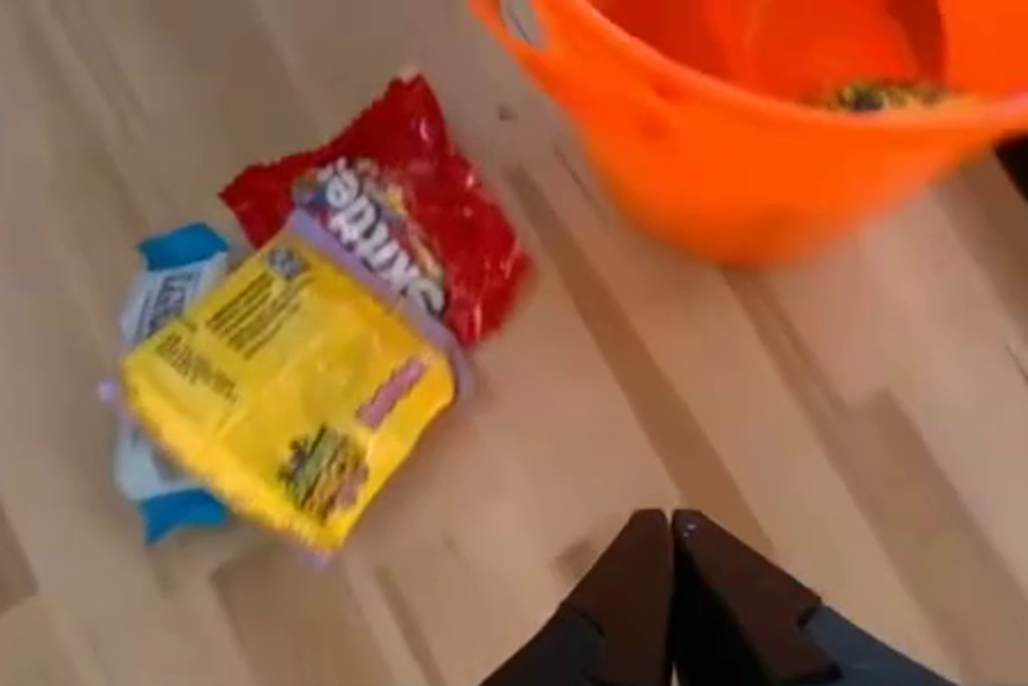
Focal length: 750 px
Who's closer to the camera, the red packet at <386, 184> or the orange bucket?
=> orange bucket
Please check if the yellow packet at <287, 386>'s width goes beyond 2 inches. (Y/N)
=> Y.
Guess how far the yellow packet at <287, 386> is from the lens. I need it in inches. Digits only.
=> 8
